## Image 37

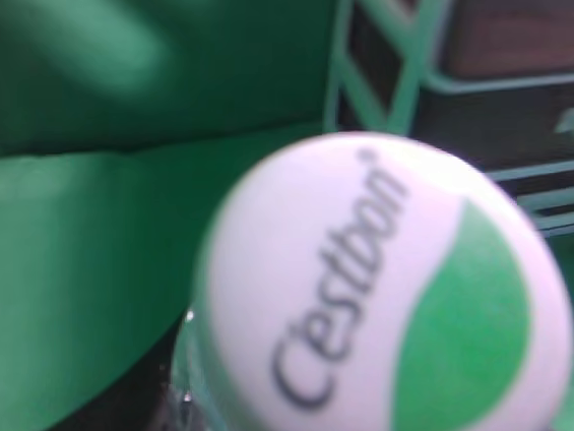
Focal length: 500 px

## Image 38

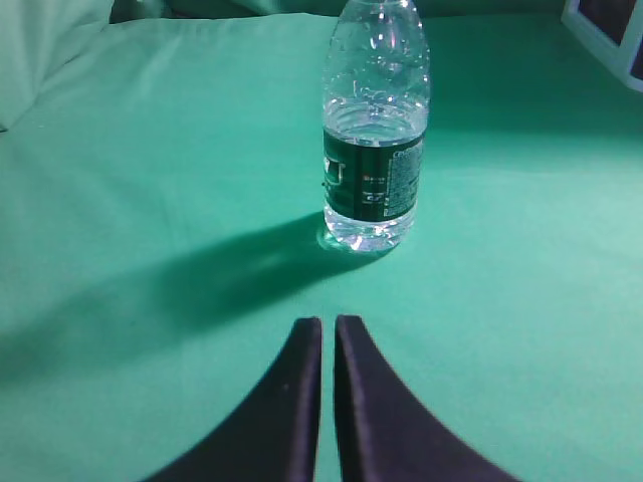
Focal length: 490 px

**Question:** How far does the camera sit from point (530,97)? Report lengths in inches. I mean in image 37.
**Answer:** Approx. 15.3 inches

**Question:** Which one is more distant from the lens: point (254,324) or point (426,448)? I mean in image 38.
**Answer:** Point (254,324)

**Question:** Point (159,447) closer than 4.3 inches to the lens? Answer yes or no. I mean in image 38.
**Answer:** No

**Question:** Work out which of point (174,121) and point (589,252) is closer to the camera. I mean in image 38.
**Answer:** Point (589,252)

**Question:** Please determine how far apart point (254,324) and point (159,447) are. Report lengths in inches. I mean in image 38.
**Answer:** Approx. 3.2 inches

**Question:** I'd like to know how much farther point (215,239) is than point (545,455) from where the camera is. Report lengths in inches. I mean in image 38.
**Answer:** Approx. 4.8 inches

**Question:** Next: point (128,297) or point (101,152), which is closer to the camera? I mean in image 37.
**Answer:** Point (128,297)

